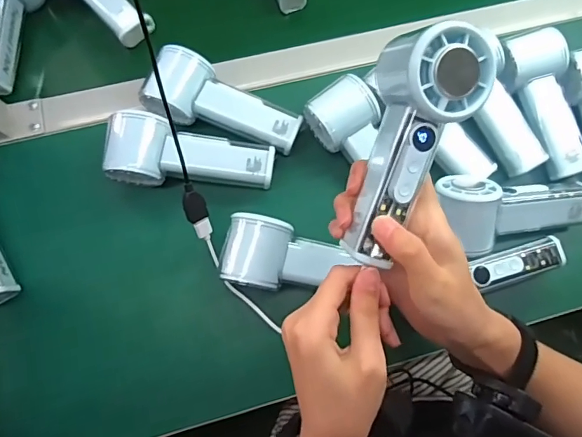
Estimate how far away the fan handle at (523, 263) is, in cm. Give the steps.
Endpoints: (472, 279), (563, 249)
True size ≈ 8.4 cm
Size in the image = √((563 - 472)² + (279 - 249)²) = 96 px
Focal length ≈ 460 px
Distance from the camera = focal length × true size / size in the image = 460 × 8.4 / 96 = 40.2 cm
